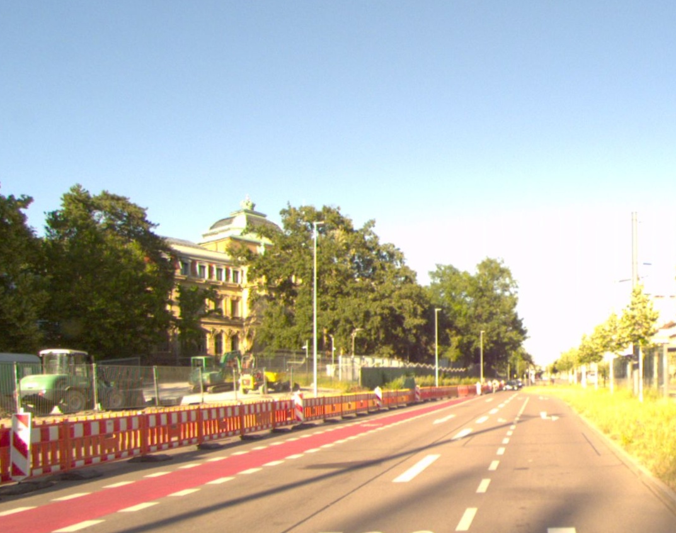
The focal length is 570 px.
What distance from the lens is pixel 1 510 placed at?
10107mm

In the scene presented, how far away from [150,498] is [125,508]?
2.16ft

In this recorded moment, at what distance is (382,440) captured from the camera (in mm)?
16322

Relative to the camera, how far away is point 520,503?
6.86 m

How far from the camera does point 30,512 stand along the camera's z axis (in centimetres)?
978

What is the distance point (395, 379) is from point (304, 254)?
2432cm

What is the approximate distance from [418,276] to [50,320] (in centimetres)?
3715

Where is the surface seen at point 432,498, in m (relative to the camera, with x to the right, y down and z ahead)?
(1.26, 3.19, 7.66)

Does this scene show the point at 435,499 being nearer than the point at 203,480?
Yes

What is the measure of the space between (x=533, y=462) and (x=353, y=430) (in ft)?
34.7

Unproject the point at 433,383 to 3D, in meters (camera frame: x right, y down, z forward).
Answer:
(9.27, 11.19, 56.03)

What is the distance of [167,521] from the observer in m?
7.95

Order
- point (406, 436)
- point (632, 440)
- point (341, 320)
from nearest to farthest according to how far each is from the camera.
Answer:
point (632, 440) → point (406, 436) → point (341, 320)

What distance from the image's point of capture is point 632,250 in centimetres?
2650

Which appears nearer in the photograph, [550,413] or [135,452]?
[135,452]

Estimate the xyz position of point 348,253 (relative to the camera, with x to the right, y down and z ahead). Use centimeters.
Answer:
(203, -142, 7266)

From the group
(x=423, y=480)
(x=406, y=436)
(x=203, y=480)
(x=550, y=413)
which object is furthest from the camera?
(x=550, y=413)

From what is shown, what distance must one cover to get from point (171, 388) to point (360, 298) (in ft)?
82.2

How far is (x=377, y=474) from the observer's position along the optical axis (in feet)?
33.6

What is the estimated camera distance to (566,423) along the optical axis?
17.5 metres

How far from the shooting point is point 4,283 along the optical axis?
49072 mm

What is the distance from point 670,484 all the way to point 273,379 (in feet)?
128

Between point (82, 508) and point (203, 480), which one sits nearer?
point (82, 508)
